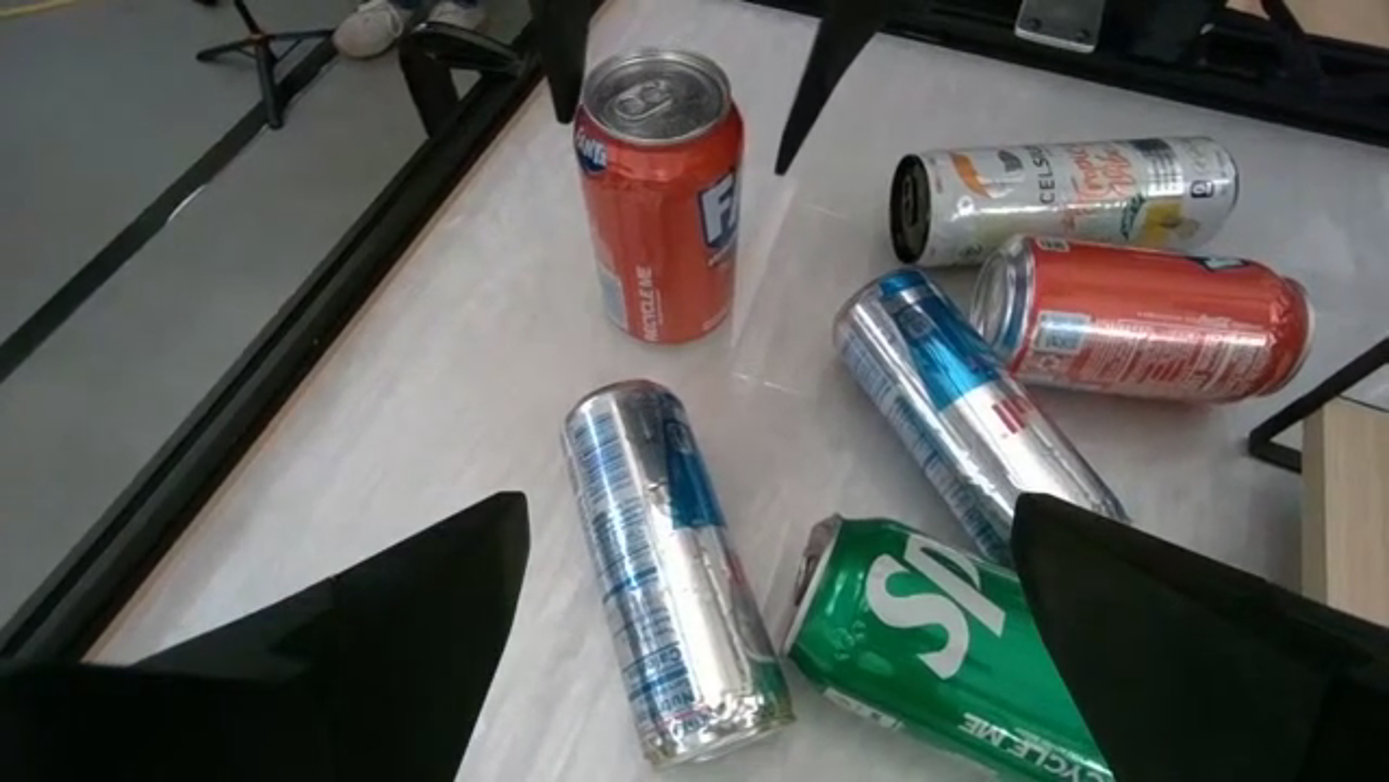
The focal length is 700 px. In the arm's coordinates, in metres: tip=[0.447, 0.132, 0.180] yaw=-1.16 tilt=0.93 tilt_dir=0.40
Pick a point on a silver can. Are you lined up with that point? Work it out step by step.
Silver can: pixel (697, 659)
Spot straight below the gripper: (732, 684)
Offset right in the image ≈ -0.010 m
Offset up in the image ≈ 0.007 m
Image right, in the arm's axes = (cos(yaw), sin(yaw)) = (cos(-1.16), sin(-1.16)) = (0.399, -0.917)
Image up, in the arm's axes = (-sin(yaw), cos(yaw)) = (0.917, 0.399)
Move = offset right × image right + offset up × image up = -0.010 × (0.399, -0.917) + 0.007 × (0.917, 0.399) = (0.002, 0.012) m
Goal = tip + move = (0.447, 0.132) + (0.002, 0.012) = (0.449, 0.144) m
Length of the move = √(0.002² + 0.012²) = 0.012 m
Lined up (within 0.02 m)? 0.012 < 0.02, so yes
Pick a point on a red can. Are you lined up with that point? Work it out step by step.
Red can: pixel (658, 122)
Spot straight below the gripper: (732, 684)
Offset right in the image ≈ -0.025 m
Offset up in the image ≈ 0.172 m
Image right, in the arm's axes = (cos(yaw), sin(yaw)) = (cos(-1.16), sin(-1.16)) = (0.399, -0.917)
Image up, in the arm's axes = (-sin(yaw), cos(yaw)) = (0.917, 0.399)
Move = offset right × image right + offset up × image up = -0.025 × (0.399, -0.917) + 0.172 × (0.917, 0.399) = (0.148, 0.092) m
Goal = tip + move = (0.447, 0.132) + (0.148, 0.092) = (0.595, 0.224) m
Length of the move = √(0.148² + 0.092²) = 0.174 m
Lined up (within 0.02 m)? 0.174 ≥ 0.02, so no
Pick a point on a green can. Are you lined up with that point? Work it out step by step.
Green can: pixel (914, 641)
Spot straight below the gripper: (732, 684)
Offset right in the image ≈ 0.055 m
Offset up in the image ≈ 0.010 m
Image right, in the arm's axes = (cos(yaw), sin(yaw)) = (cos(-1.16), sin(-1.16)) = (0.399, -0.917)
Image up, in the arm's axes = (-sin(yaw), cos(yaw)) = (0.917, 0.399)
Move = offset right × image right + offset up × image up = 0.055 × (0.399, -0.917) + 0.010 × (0.917, 0.399) = (0.031, -0.046) m
Goal = tip + move = (0.447, 0.132) + (0.031, -0.046) = (0.478, 0.086) m
Length of the move = √(0.031² + (-0.046)²) = 0.055 m
Lined up (within 0.02 m)? 0.055 ≥ 0.02, so no
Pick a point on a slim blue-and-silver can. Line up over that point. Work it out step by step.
Slim blue-and-silver can: pixel (990, 448)
Spot straight below the gripper: (732, 684)
Offset right in the image ≈ 0.100 m
Offset up in the image ≈ 0.085 m
Image right, in the arm's axes = (cos(yaw), sin(yaw)) = (cos(-1.16), sin(-1.16)) = (0.399, -0.917)
Image up, in the arm's axes = (-sin(yaw), cos(yaw)) = (0.917, 0.399)
Move = offset right × image right + offset up × image up = 0.100 × (0.399, -0.917) + 0.085 × (0.917, 0.399) = (0.118, -0.058) m
Goal = tip + move = (0.447, 0.132) + (0.118, -0.058) = (0.565, 0.074) m
Length of the move = √(0.118² + (-0.058)²) = 0.131 m
Lined up before the move (within 0.02 m)? 0.131 ≥ 0.02, so no
